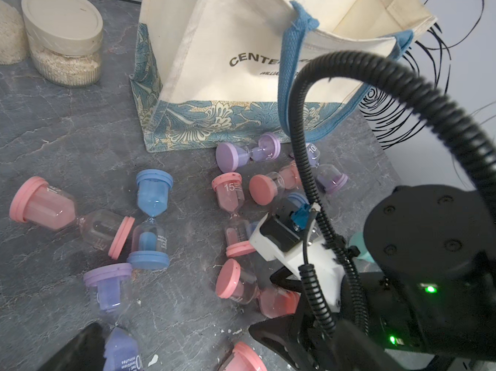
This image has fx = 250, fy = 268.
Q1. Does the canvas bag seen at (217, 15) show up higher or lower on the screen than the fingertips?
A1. higher

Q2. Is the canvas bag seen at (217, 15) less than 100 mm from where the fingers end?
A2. no

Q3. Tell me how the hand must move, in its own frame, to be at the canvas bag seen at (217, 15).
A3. left by 1 mm; up by 116 mm; forward by 175 mm

